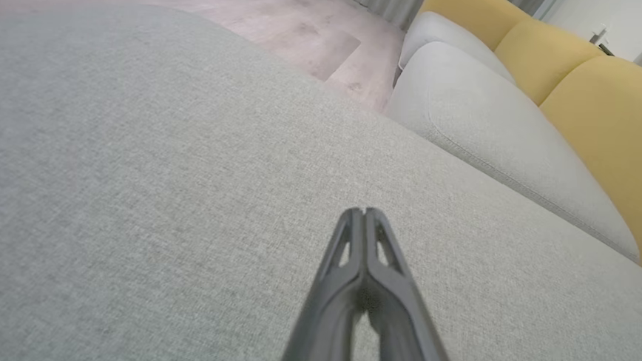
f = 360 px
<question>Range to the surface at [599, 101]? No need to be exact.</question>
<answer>It's about 1137 mm away.</answer>
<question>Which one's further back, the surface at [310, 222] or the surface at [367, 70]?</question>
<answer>Looks like the surface at [367, 70].</answer>
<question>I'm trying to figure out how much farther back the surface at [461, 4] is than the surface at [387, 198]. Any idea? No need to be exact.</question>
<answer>Depth difference is 2230 mm.</answer>
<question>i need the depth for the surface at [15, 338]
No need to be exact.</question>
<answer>Depth: 132 mm.</answer>
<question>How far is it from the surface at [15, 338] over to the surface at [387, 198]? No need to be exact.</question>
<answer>About 220 mm, straight-line.</answer>
